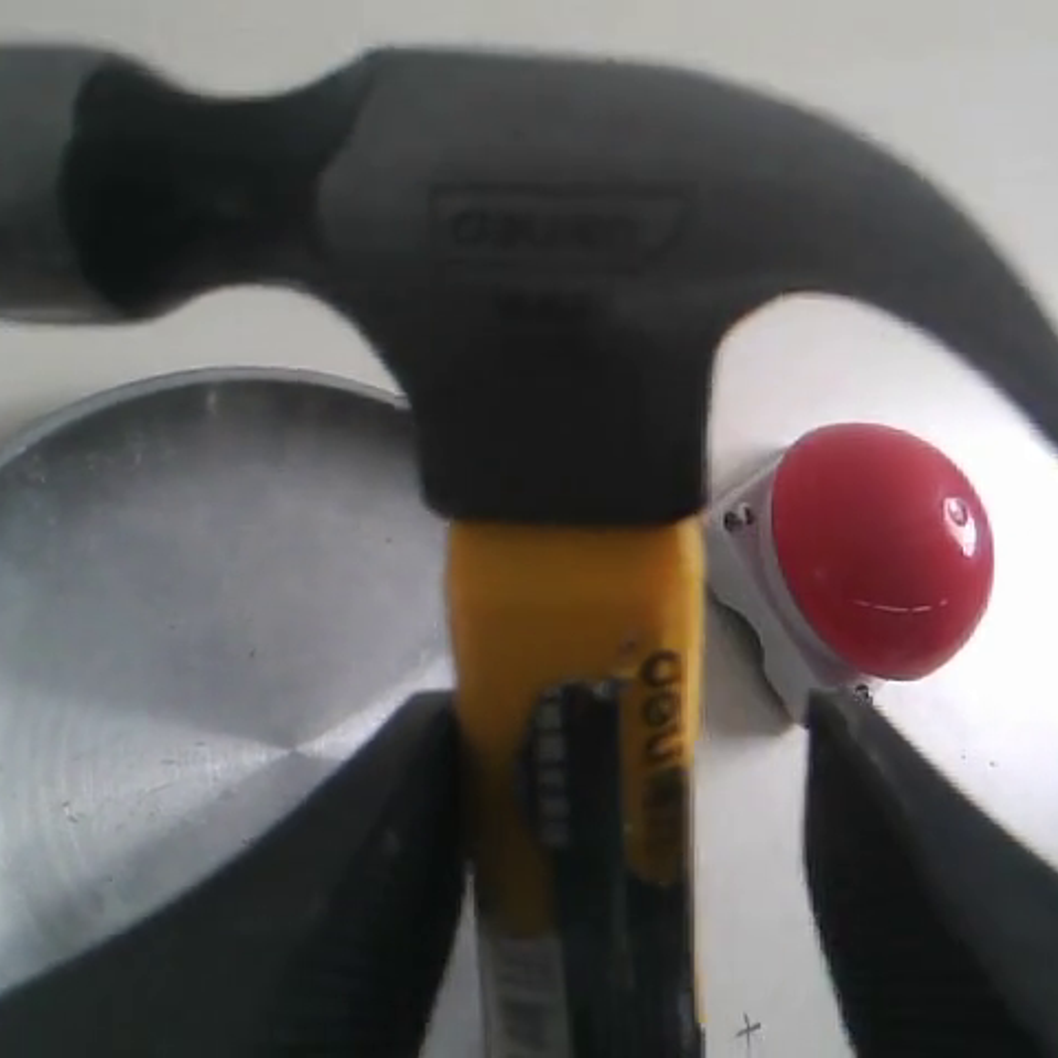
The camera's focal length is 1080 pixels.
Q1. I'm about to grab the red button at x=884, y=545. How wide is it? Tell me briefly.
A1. The red button at x=884, y=545 measures 7.0cm across.

